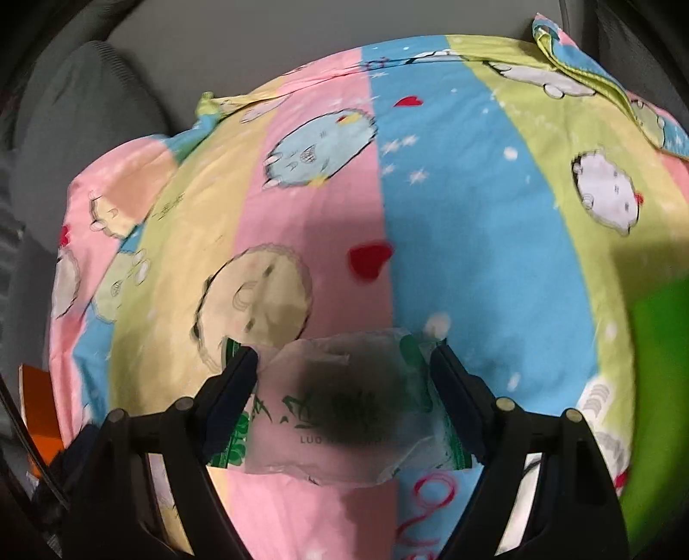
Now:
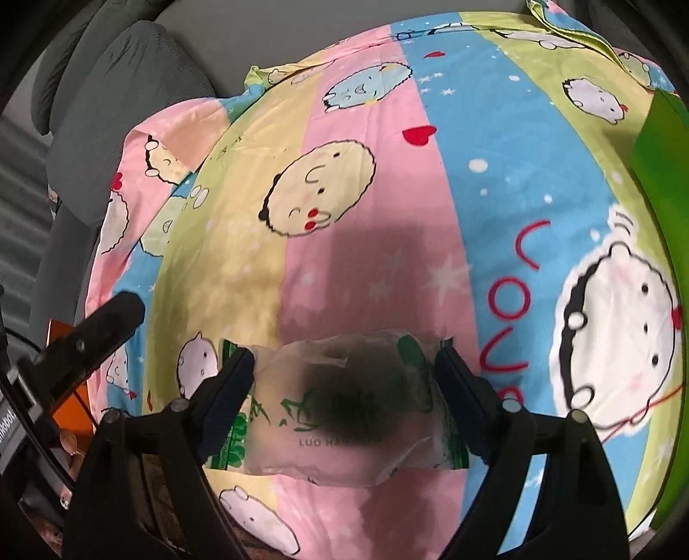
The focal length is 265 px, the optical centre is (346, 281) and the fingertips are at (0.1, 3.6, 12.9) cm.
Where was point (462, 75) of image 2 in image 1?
[440, 144]
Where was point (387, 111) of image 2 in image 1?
[334, 205]
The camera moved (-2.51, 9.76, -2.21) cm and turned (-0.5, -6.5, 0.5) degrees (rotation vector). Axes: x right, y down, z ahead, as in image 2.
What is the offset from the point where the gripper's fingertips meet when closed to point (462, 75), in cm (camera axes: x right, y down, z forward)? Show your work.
Same point in image 1: (440, 144)
Lens distortion: too large to triangulate
Depth by eye ≈ 18.1 cm
Right of the camera ≈ 11.3 cm
Down from the camera ≈ -20.1 cm
From the fingertips = (right, down, depth) - fingertips = (11.3, -20.1, 18.1) - (0.1, 3.6, 12.9) = (11.2, -23.7, 5.2) cm
Would the fingertips close on that exact spot? no
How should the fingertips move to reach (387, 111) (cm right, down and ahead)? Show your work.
Same point in image 1: (334, 205)
Lens distortion: too large to triangulate
Depth by eye ≈ 19.9 cm
Right of the camera ≈ 3.6 cm
Down from the camera ≈ -15.1 cm
From the fingertips = (right, down, depth) - fingertips = (3.6, -15.1, 19.9) - (0.1, 3.6, 12.9) = (3.5, -18.7, 7.0) cm
Would the fingertips close on that exact spot? no
